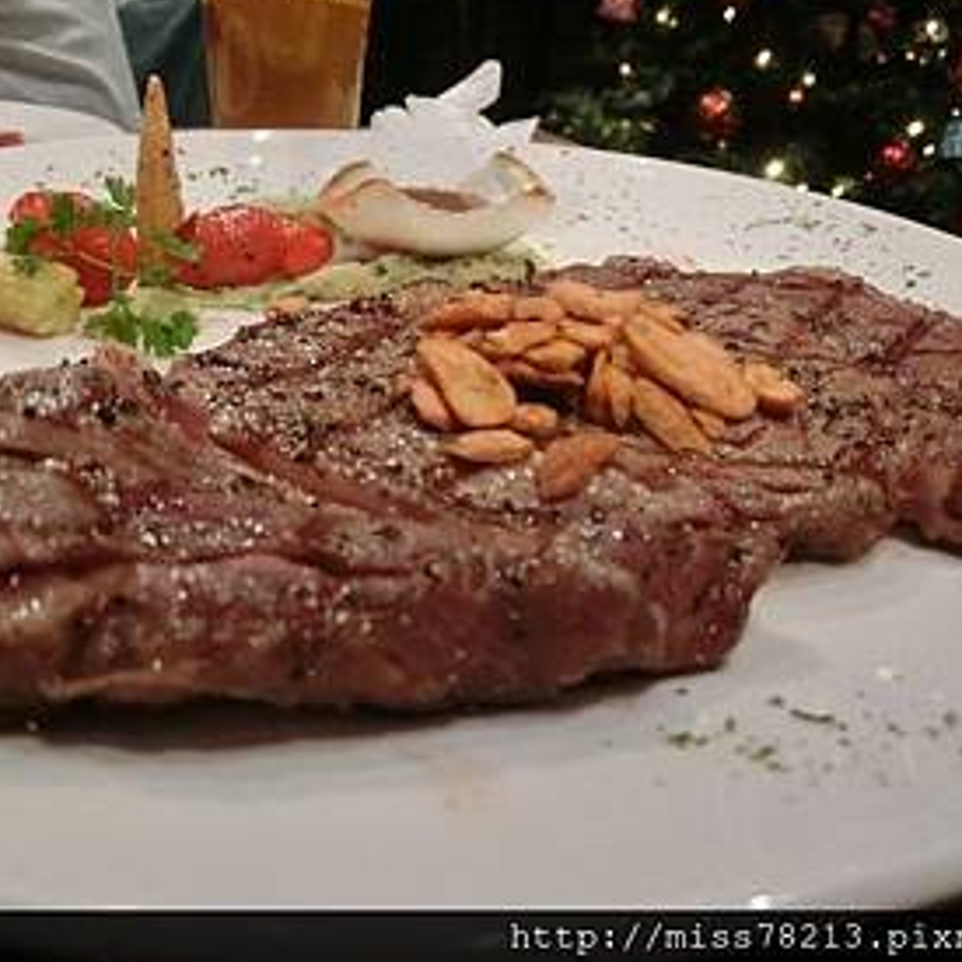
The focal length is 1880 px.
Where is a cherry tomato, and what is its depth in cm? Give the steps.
Position in the image: (78, 243)
Endpoints: (22, 197), (131, 281)
Size in the image = sqrt((131 - 22)**2 + (281 - 197)**2) = 138 px
Physical size ~ 3.0 cm
Depth = focal length * physical size / size in the image = 1880 * 3.0 / 138 = 40.9 cm
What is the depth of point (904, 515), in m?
0.33
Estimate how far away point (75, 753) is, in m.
0.27
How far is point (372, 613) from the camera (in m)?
0.28
